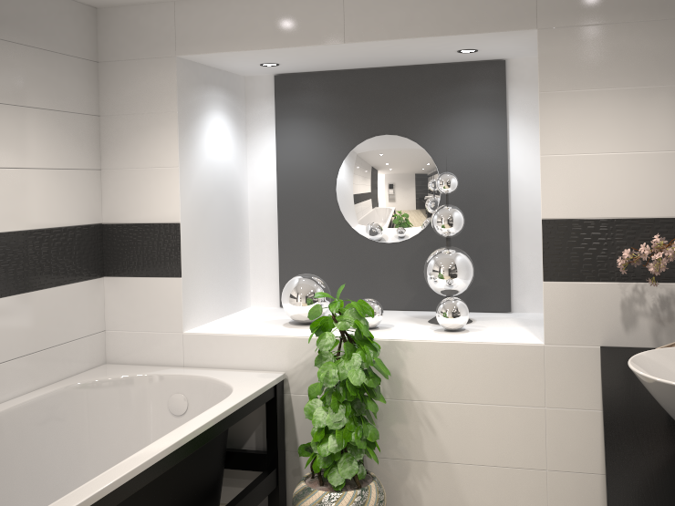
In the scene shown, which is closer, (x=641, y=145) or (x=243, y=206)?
(x=641, y=145)

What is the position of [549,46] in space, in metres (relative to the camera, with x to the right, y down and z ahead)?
(0.93, -0.91, 3.48)

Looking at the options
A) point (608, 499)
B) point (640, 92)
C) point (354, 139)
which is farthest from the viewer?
point (354, 139)

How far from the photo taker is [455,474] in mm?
3789

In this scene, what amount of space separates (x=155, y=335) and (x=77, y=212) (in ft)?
2.41

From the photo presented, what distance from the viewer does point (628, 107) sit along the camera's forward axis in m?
3.41

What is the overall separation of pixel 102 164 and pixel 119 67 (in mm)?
508

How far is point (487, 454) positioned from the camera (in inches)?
147

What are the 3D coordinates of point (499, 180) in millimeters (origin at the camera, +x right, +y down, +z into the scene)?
(890, -401, 4409)

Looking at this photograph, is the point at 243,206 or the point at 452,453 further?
the point at 243,206

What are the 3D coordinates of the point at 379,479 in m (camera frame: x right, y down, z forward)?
(0.20, 1.06, 3.90)

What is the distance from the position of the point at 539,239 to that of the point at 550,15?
1351 millimetres

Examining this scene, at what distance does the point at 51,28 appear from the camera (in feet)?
12.5

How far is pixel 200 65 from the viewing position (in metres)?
4.28

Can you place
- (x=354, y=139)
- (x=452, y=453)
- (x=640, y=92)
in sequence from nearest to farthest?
(x=640, y=92)
(x=452, y=453)
(x=354, y=139)

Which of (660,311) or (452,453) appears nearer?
(660,311)

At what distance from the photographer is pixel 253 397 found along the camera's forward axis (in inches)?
142

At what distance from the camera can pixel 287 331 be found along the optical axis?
410cm

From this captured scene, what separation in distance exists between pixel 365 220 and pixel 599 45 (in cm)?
171

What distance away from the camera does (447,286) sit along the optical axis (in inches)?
162

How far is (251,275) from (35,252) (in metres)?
1.48

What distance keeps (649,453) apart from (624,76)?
5.99 feet

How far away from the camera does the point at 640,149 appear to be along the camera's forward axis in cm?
341
